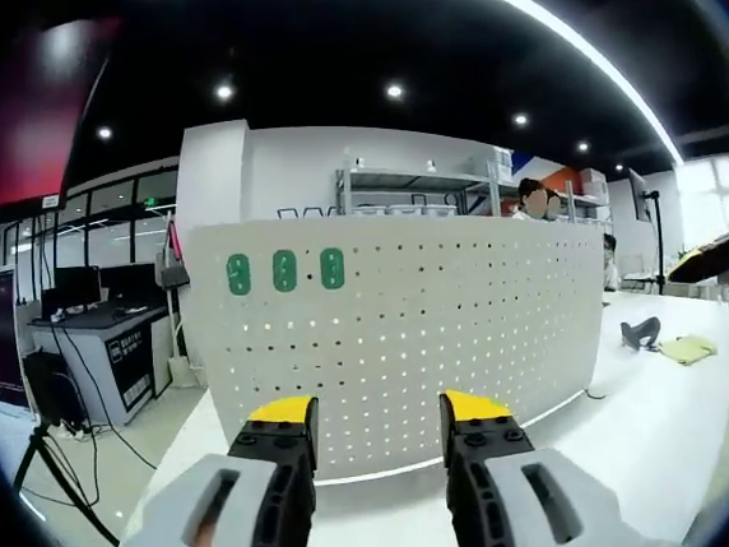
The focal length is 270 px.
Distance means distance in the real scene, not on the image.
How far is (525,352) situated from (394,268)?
261 millimetres

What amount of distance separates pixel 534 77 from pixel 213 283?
129.15 inches

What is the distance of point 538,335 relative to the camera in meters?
0.361

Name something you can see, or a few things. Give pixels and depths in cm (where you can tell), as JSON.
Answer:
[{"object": "yellow cloth", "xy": [687, 348]}, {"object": "white perforated pegboard", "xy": [405, 341], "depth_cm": 31.3}]

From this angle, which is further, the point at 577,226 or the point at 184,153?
the point at 184,153

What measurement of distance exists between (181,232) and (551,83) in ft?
13.676

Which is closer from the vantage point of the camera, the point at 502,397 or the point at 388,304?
the point at 388,304

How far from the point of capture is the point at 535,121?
8.601 feet

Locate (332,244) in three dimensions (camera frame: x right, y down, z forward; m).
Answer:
(-0.035, -0.032, 0.290)

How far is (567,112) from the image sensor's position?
2.274m

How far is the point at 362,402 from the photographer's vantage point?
0.307m

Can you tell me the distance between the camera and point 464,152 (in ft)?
9.915

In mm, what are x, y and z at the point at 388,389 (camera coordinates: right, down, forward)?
(28, 144, 313)

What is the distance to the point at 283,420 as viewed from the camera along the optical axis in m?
0.080

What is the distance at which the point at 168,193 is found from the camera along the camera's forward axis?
2666 millimetres

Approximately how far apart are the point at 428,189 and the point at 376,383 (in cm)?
276.0

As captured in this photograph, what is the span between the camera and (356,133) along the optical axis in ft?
8.911

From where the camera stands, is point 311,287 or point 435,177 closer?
point 311,287
